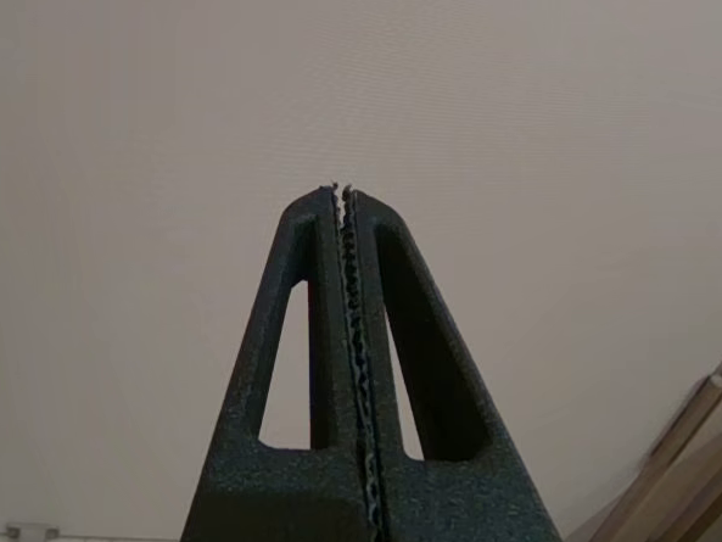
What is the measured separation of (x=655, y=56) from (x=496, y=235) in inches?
6.43

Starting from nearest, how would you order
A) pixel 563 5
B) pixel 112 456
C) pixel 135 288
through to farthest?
pixel 563 5 → pixel 135 288 → pixel 112 456

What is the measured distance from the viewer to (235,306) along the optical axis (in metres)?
0.621

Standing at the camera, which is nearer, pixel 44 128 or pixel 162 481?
pixel 44 128

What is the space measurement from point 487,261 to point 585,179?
3.73 inches

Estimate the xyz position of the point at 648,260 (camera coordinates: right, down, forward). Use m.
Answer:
(0.218, -0.009, 0.634)

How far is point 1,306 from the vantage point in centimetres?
59.5

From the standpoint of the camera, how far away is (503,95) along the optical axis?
51.9 centimetres

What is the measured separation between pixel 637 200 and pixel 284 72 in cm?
27.6

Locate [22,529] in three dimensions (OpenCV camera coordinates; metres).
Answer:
(-0.367, 0.280, 0.804)

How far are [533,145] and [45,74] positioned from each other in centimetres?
32.7

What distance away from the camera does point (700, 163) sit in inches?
22.58

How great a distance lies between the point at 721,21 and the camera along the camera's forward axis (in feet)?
1.643

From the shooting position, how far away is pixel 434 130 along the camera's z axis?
532 millimetres

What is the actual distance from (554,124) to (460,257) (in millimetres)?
126

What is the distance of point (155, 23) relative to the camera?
1.497 feet

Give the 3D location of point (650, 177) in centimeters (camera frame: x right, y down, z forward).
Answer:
(20.1, -6.6, 57.8)

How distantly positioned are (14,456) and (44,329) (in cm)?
19.1

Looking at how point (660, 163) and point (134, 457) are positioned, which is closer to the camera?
point (660, 163)

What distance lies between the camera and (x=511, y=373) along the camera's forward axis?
28.15 inches

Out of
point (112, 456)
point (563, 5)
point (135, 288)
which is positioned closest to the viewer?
point (563, 5)

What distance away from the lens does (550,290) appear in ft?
2.126

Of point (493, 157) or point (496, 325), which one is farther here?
point (496, 325)
